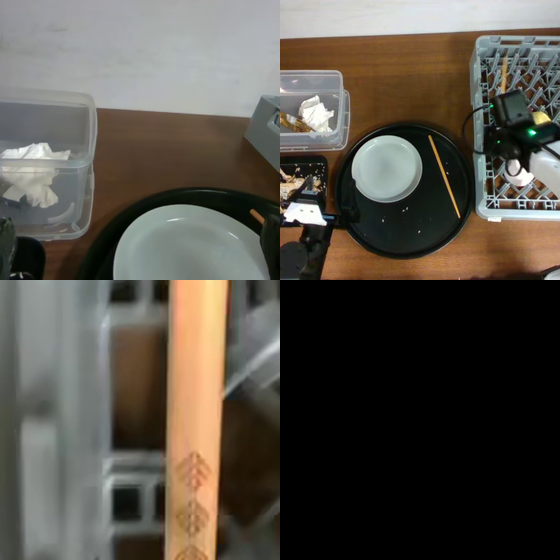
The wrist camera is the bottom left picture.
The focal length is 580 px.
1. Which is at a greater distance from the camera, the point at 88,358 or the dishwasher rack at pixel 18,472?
the point at 88,358
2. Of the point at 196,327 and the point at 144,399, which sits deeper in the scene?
the point at 144,399
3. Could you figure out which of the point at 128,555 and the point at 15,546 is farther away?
the point at 128,555
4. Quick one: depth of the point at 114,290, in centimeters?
approximately 19.1 cm
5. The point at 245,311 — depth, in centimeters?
approximately 18.6 cm
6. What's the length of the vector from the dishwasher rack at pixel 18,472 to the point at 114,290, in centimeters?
approximately 9.2 cm
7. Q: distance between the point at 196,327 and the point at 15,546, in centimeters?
approximately 5.9 cm
